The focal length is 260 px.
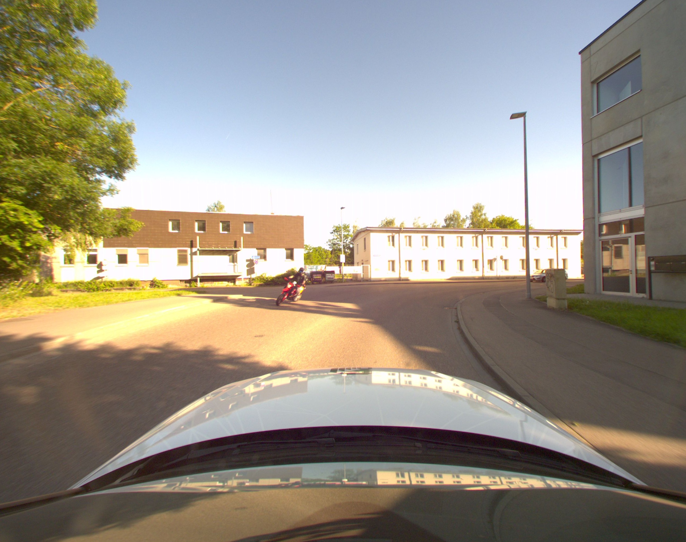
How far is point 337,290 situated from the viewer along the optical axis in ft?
63.6

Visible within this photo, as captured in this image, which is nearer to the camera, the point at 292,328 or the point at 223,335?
the point at 223,335

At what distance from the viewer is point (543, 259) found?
34967 mm

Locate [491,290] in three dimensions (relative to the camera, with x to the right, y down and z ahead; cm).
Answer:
(1111, 161, 1988)

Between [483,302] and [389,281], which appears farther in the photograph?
[389,281]

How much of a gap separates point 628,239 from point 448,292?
30.2ft

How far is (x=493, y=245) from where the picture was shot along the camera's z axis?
34000 millimetres

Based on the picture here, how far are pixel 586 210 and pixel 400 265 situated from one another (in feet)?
66.8

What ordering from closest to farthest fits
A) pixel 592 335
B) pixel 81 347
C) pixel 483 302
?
pixel 81 347 < pixel 592 335 < pixel 483 302

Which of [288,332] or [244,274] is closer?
[288,332]

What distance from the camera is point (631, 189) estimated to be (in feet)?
40.9

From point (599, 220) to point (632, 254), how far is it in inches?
79.4

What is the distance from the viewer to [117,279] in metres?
24.1

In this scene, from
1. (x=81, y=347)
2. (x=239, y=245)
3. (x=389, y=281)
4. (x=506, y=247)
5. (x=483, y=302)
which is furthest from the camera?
(x=506, y=247)

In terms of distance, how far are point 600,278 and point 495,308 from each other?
6.35 meters

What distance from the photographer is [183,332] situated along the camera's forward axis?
628 centimetres

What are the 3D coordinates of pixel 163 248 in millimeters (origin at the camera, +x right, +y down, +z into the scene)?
(-18173, -2058, 25245)

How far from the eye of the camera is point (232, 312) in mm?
9247

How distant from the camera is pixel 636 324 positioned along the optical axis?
5737mm

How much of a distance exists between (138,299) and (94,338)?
848cm

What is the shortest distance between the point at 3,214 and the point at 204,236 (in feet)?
63.0

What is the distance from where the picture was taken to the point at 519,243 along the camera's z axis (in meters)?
34.4

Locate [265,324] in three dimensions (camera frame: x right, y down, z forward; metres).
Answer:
(-2.33, 1.55, 7.28)
